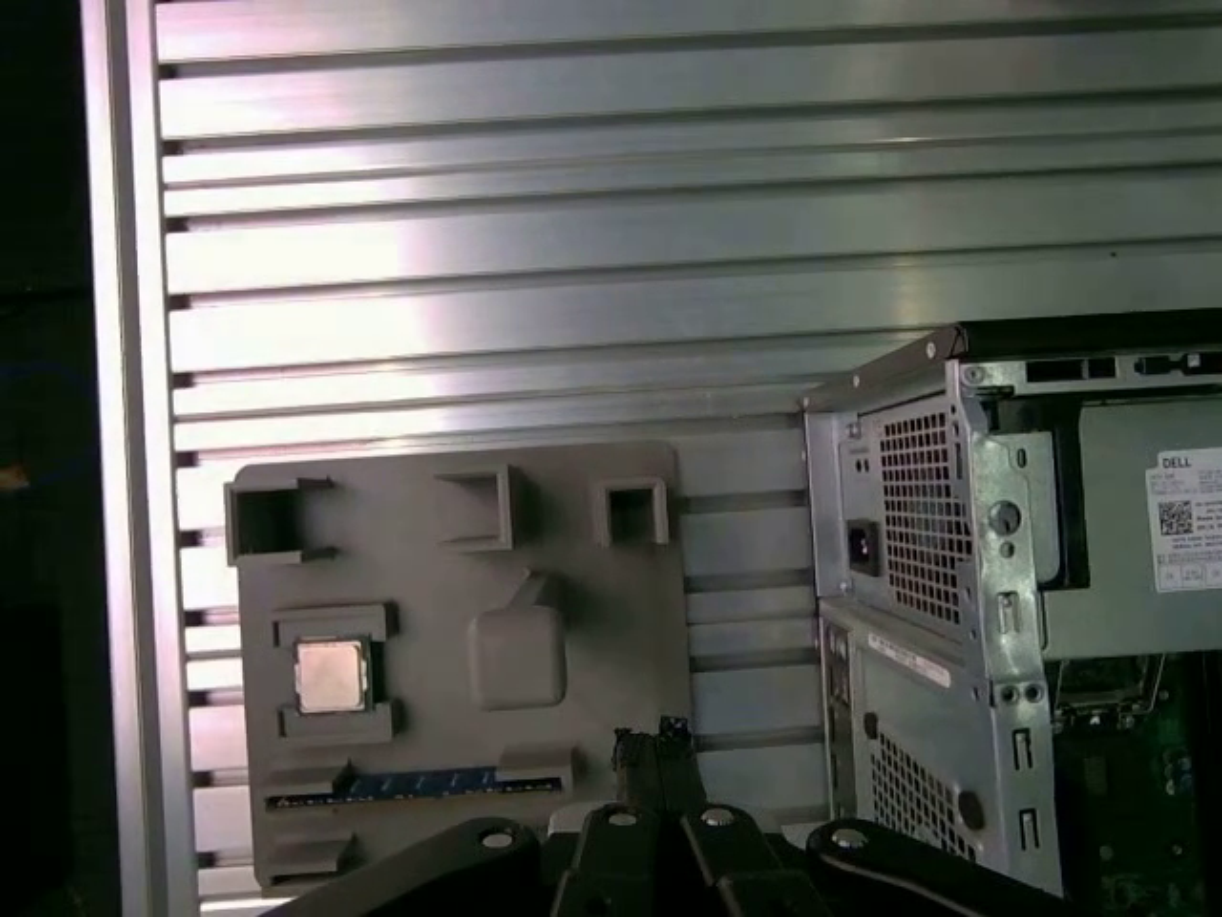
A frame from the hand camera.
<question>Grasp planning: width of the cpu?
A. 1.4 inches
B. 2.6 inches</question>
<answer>A</answer>
